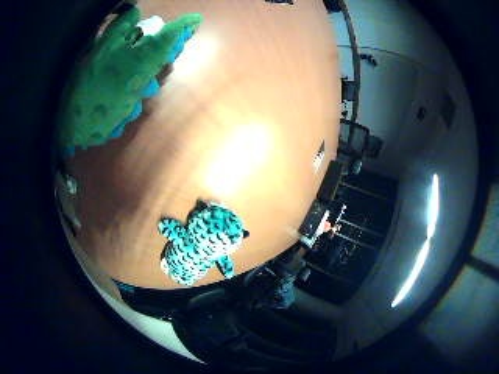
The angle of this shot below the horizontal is 38°.
